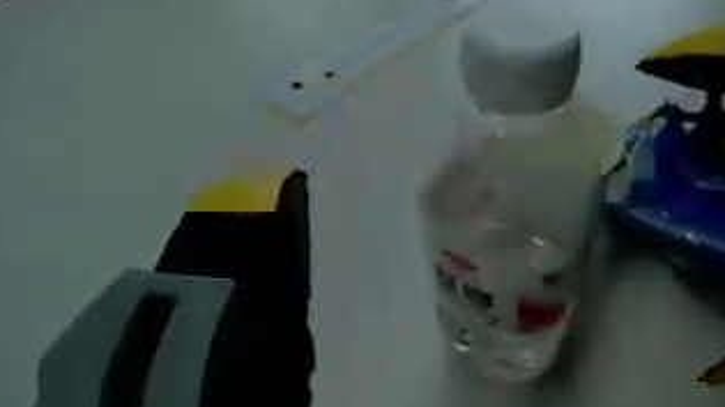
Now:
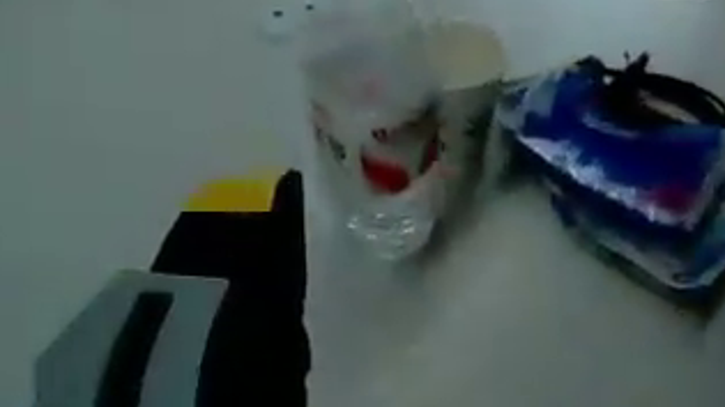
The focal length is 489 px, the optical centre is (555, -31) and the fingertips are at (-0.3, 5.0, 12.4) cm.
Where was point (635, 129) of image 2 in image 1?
out of view
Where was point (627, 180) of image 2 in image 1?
out of view
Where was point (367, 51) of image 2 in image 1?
[525, 182]
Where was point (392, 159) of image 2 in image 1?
[552, 299]
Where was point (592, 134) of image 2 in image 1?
[705, 194]
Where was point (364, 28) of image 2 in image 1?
[524, 155]
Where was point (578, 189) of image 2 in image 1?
[706, 257]
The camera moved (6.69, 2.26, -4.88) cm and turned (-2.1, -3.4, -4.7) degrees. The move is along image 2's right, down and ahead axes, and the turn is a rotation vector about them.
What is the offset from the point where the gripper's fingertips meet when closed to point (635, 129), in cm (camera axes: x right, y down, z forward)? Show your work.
Same point in image 1: out of view, so can't triangulate
Depth by eye ≈ 30.6 cm
Right of the camera ≈ 5.2 cm
Down from the camera ≈ 10.5 cm
Offset = (right, down, depth) - fingertips = (5.2, 10.5, 30.6) - (-0.3, 5.0, 12.4) = (5.5, 5.5, 18.2) cm
Between the fingers? no
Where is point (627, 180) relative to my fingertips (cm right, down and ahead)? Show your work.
Same point in image 1: out of view, so can't triangulate
Depth by eye ≈ 27.0 cm
Right of the camera ≈ 4.3 cm
Down from the camera ≈ 12.6 cm
Offset = (right, down, depth) - fingertips = (4.3, 12.6, 27.0) - (-0.3, 5.0, 12.4) = (4.6, 7.6, 14.6) cm
Between the fingers? no
